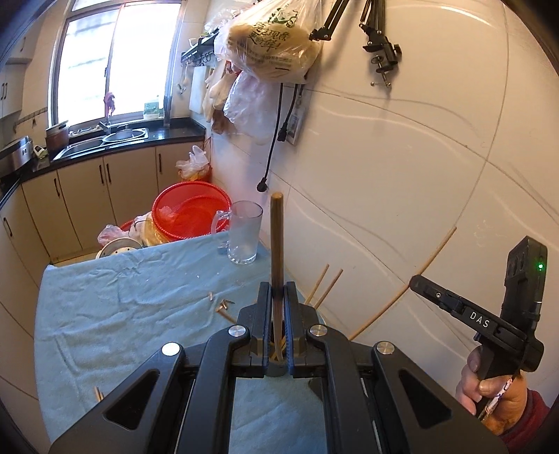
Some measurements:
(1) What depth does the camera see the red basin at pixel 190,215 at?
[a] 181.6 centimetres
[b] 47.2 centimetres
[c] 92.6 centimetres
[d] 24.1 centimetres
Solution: c
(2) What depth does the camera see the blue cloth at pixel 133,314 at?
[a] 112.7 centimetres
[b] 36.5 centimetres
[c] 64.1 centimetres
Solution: b
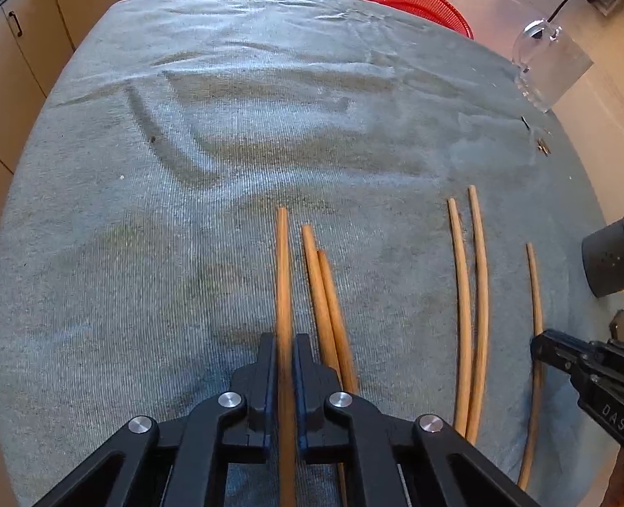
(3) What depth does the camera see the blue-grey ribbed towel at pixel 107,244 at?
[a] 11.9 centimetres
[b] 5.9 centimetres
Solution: a
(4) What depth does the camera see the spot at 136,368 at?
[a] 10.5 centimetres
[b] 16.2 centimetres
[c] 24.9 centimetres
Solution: a
